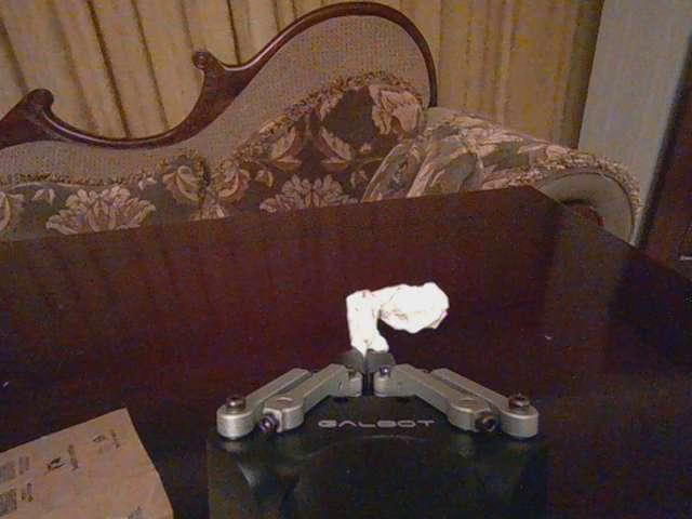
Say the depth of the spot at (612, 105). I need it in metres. Approximately 1.7 m.
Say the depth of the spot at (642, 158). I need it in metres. Approximately 1.5 m.
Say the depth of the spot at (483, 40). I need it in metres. Approximately 2.0 m.
